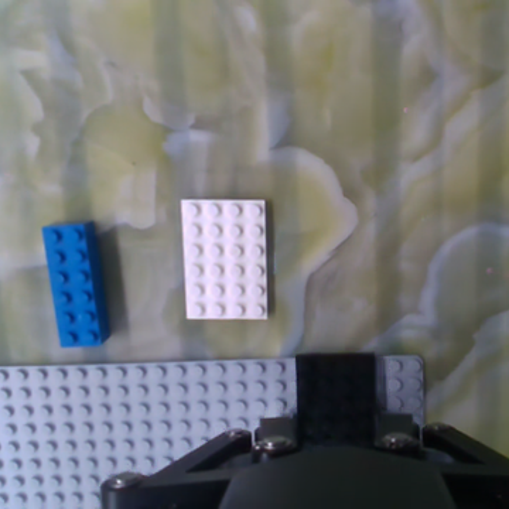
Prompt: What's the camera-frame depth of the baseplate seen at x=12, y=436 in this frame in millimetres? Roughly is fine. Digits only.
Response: 264

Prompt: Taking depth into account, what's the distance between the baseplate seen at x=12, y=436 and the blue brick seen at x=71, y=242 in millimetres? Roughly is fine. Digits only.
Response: 91

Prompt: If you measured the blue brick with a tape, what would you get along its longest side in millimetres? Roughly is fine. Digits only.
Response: 47

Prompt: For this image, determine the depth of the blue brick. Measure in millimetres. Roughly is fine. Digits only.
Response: 239

